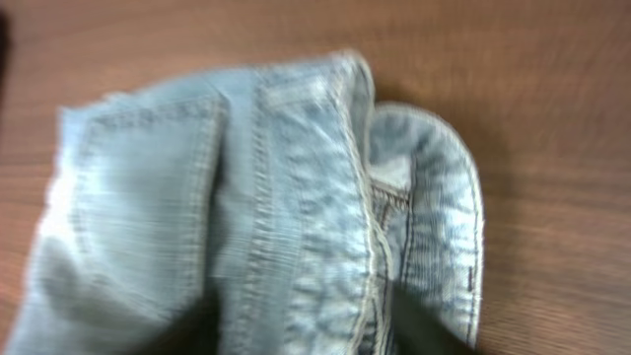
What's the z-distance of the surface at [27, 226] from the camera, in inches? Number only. 12.7
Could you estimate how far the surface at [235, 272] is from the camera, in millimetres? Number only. 195
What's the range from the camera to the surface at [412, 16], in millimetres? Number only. 204
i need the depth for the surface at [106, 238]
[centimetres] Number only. 21.8
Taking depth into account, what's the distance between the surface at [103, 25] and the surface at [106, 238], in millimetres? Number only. 227
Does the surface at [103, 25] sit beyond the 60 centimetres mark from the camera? no
